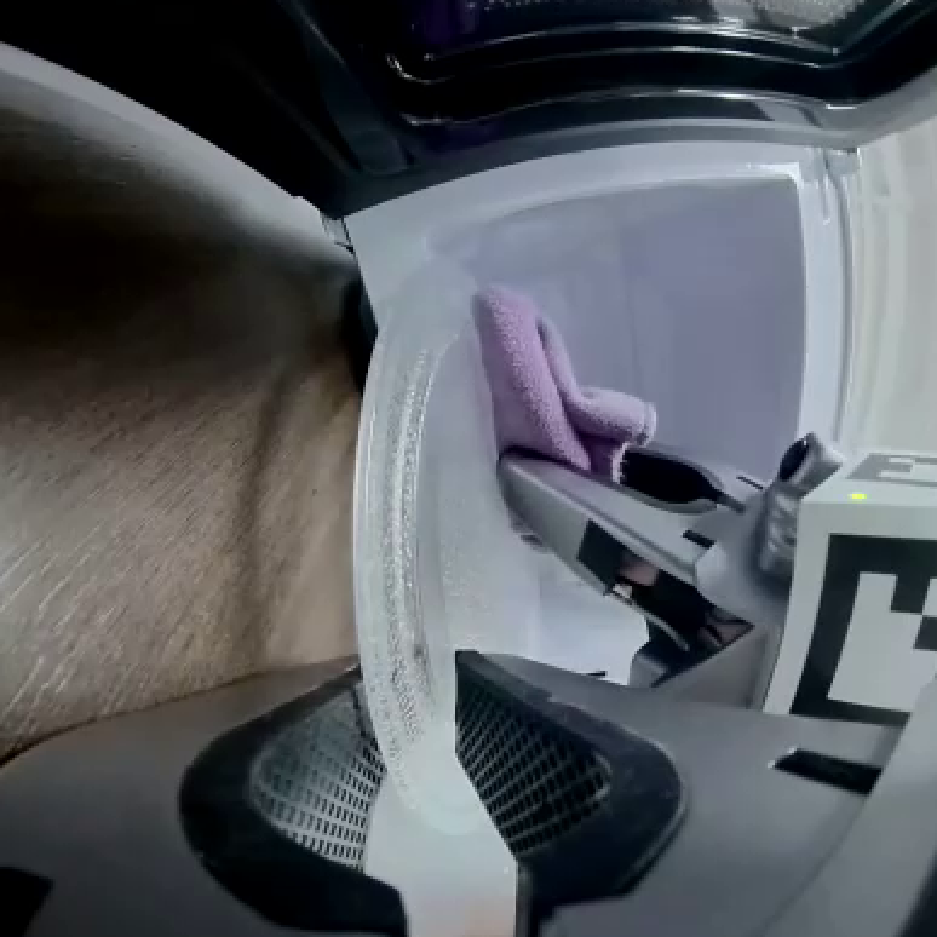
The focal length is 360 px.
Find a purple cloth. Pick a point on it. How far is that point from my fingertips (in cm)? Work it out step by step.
Where the fingertips would meet: pixel (448, 644), depth ≈ 11.0 cm
Purple cloth: pixel (548, 415), depth ≈ 14.5 cm
Forward = object depth - fingertip depth = 14.5 - 11.0 = 3.5 cm
Right of the fingertips ≈ 4.4 cm
Down from the fingertips ≈ -7.9 cm
Total distance = √(forward² + right² + down²) = √(3.5² + 4.4² + (-7.9)²) = 9.7 cm
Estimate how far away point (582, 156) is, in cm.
10.6
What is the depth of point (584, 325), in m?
0.374
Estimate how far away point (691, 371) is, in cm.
28.5
